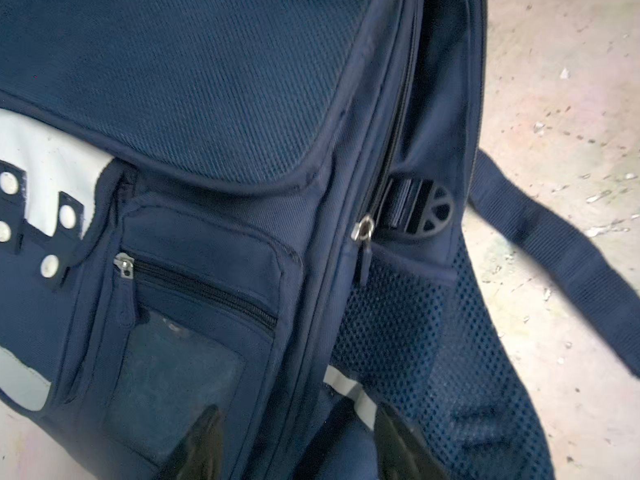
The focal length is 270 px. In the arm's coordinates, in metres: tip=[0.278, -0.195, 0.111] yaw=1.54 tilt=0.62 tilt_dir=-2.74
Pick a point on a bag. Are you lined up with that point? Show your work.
Bag: pixel (212, 165)
Spot straight below the gripper: (316, 379)
Error right in the picture ≈ -0.035 m
Error up in the picture ≈ 0.086 m
Picture right, in the arm's axes = (cos(yaw), sin(yaw)) = (cos(1.54), sin(1.54)) = (0.031, 1.000)
Picture up, in the arm's axes = (-sin(yaw), cos(yaw)) = (-1.000, 0.031)
Move = error right × picture right + error up × picture up = -0.035 × (0.031, 1.000) + 0.086 × (-1.000, 0.031) = (-0.087, -0.032) m
Target = tip + move = (0.278, -0.195) + (-0.087, -0.032) = (0.191, -0.227) m
Distance to move = √((-0.087)² + (-0.032)²) = 0.093 m
Lined up (within 0.02 m)? 0.093 ≥ 0.02, so no
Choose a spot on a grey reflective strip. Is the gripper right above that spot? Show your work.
Grey reflective strip: pixel (24, 385)
Spot straight below the gripper: (316, 379)
Error right in the picture ≈ -0.209 m
Error up in the picture ≈ -0.024 m
Picture right, in the arm's axes = (cos(yaw), sin(yaw)) = (cos(1.54), sin(1.54)) = (0.031, 1.000)
Picture up, in the arm's axes = (-sin(yaw), cos(yaw)) = (-1.000, 0.031)
Move = error right × picture right + error up × picture up = -0.209 × (0.031, 1.000) + (-0.024) × (-1.000, 0.031) = (0.018, -0.210) m
Target = tip + move = (0.278, -0.195) + (0.018, -0.210) = (0.296, -0.405) m
Distance to move = √(0.018² + (-0.210)²) = 0.211 m
Lined up (within 0.02 m)? 0.211 ≥ 0.02, so no
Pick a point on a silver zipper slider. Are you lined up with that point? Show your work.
Silver zipper slider: pixel (124, 262)
Spot straight below the gripper: (316, 379)
Error right in the picture ≈ -0.103 m
Error up in the picture ≈ 0.052 m
Picture right, in the arm's axes = (cos(yaw), sin(yaw)) = (cos(1.54), sin(1.54)) = (0.031, 1.000)
Picture up, in the arm's axes = (-sin(yaw), cos(yaw)) = (-1.000, 0.031)
Move = error right × picture right + error up × picture up = -0.103 × (0.031, 1.000) + 0.052 × (-1.000, 0.031) = (-0.055, -0.101) m
Target = tip + move = (0.278, -0.195) + (-0.055, -0.101) = (0.223, -0.296) m
Distance to move = √((-0.055)² + (-0.101)²) = 0.115 m
Lined up (within 0.02 m)? 0.115 ≥ 0.02, so no
